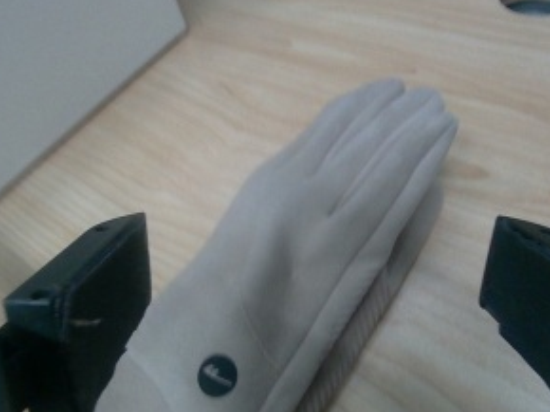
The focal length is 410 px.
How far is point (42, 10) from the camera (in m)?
0.25
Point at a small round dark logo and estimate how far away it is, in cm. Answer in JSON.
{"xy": [217, 374], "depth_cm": 16.0}
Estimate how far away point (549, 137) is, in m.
0.22
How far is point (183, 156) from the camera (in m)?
0.27
